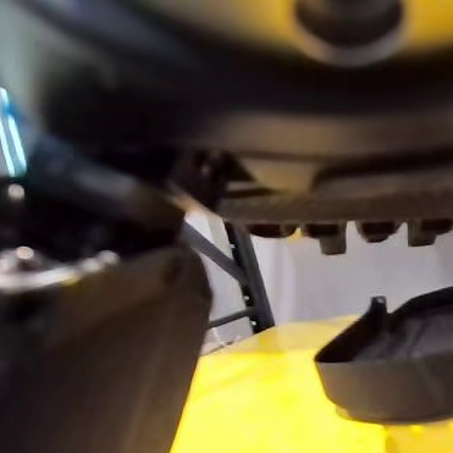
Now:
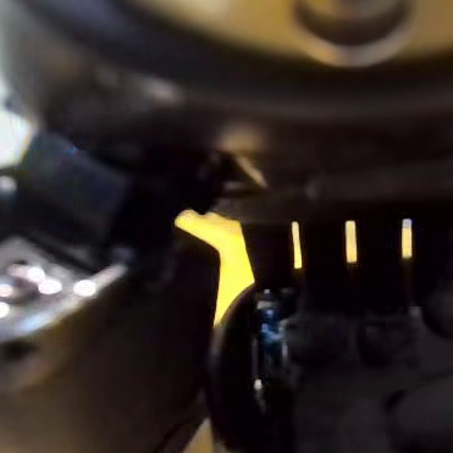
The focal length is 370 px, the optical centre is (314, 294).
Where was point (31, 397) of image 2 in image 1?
moved
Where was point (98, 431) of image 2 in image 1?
moved
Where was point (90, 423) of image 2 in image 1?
moved
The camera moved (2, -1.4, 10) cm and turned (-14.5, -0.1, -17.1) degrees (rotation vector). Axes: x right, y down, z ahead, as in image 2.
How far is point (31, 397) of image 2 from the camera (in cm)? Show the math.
In image 1: it moved, so can't triangulate
Depth by eye: about 5.8 cm
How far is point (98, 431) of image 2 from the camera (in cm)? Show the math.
In image 1: it moved, so can't triangulate
Depth by eye: about 7.0 cm
